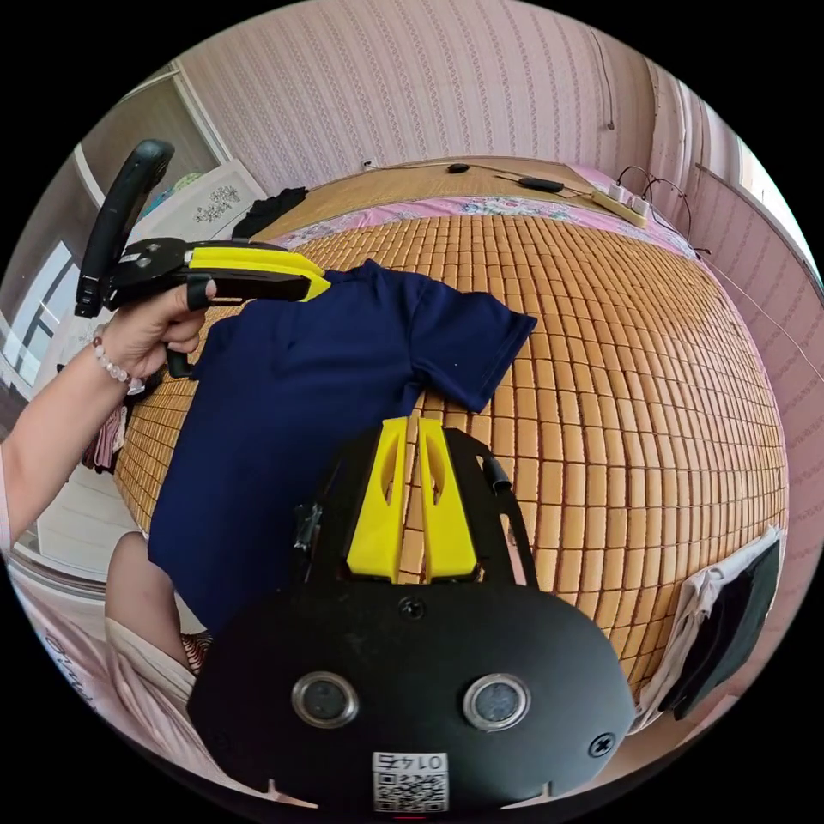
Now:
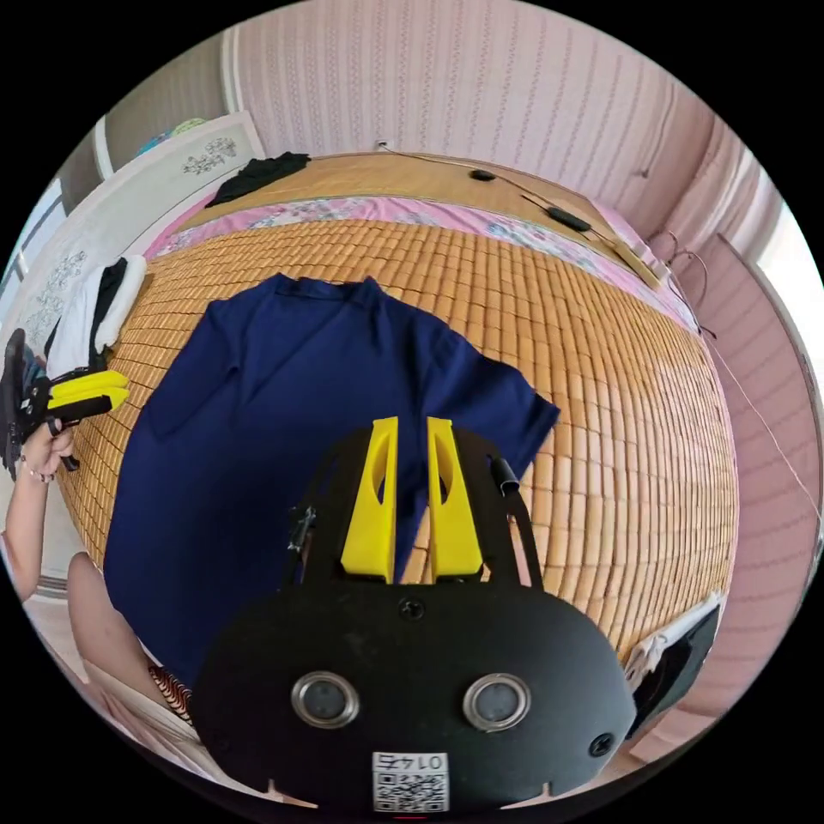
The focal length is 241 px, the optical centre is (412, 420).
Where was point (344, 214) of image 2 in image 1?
[342, 228]
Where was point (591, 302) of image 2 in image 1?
[564, 242]
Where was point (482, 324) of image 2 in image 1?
[456, 275]
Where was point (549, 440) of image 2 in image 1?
[525, 345]
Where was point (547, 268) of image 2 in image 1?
[516, 225]
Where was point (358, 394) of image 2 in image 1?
[358, 340]
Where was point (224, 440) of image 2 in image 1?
[260, 394]
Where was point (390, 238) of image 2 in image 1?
[379, 236]
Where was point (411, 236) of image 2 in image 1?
[396, 230]
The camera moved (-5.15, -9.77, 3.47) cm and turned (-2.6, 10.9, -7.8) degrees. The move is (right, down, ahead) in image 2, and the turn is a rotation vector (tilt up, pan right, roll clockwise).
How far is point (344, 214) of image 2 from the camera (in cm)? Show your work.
In image 1: (342, 228)
Lens distortion: too large to triangulate
Depth: about 39.0 cm
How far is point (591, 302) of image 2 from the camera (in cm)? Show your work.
In image 1: (564, 242)
Lens distortion: too large to triangulate
Depth: about 31.0 cm
